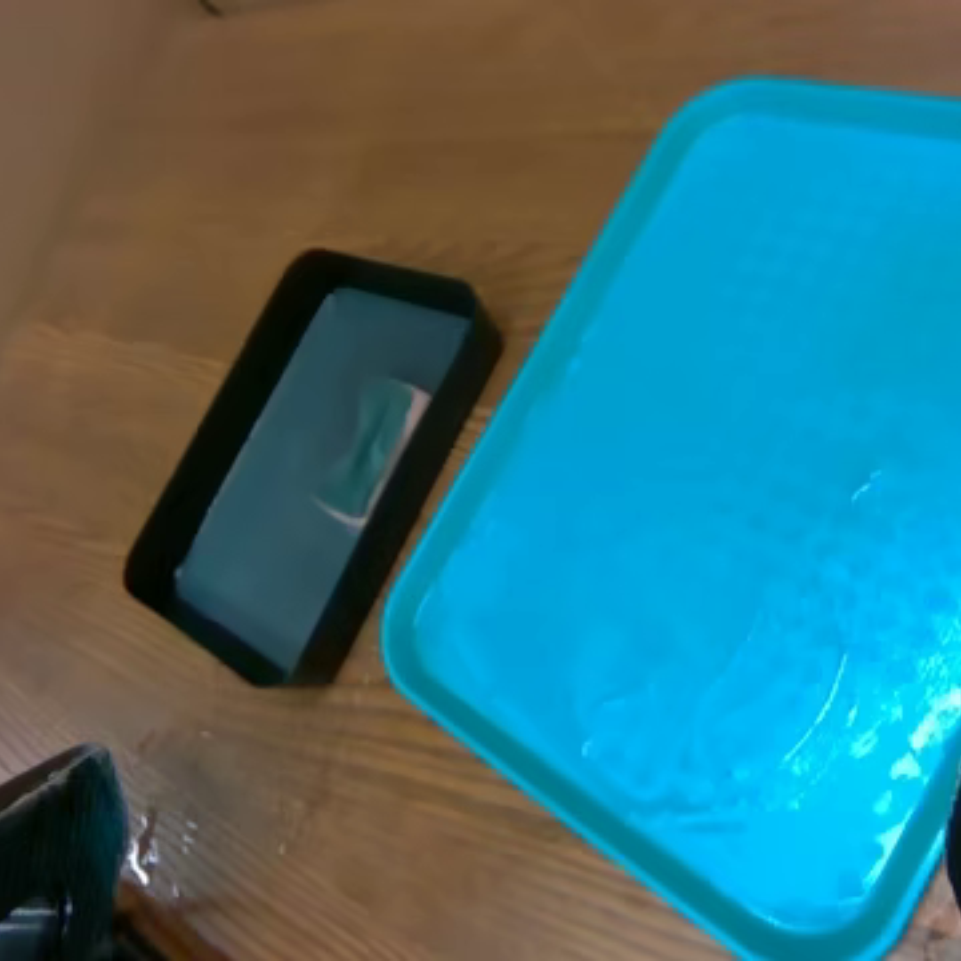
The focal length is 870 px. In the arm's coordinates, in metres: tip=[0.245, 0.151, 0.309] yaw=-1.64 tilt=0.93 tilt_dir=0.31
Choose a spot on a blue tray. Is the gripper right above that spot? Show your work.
Blue tray: pixel (748, 564)
Going straight down, the gripper lands at: (876, 836)
Gap right in the picture ≈ -0.042 m
Gap up in the picture ≈ 0.122 m
Picture right, in the arm's axes = (cos(yaw), sin(yaw)) = (cos(-1.64), sin(-1.64)) = (-0.069, -0.998)
Picture up, in the arm's axes = (-sin(yaw), cos(yaw)) = (0.998, -0.069)
Move = gap right × picture right + gap up × picture up = -0.042 × (-0.069, -0.998) + 0.122 × (0.998, -0.069) = (0.125, 0.033) m
New position = tip + move = (0.245, 0.151) + (0.125, 0.033) = (0.370, 0.184) m
Length of the move = √(0.125² + 0.033²) = 0.129 m
Lined up (within 0.02 m)? 0.129 ≥ 0.02, so no
